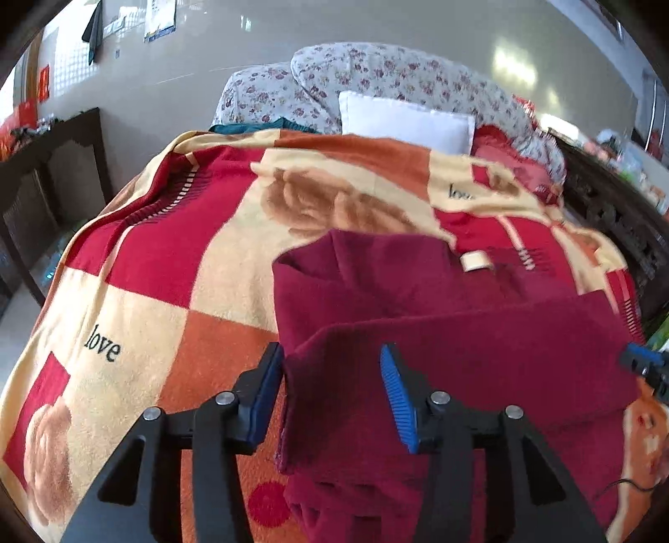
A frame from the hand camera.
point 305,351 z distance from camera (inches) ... 4.9
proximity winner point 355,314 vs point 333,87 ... point 355,314
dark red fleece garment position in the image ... 460,334
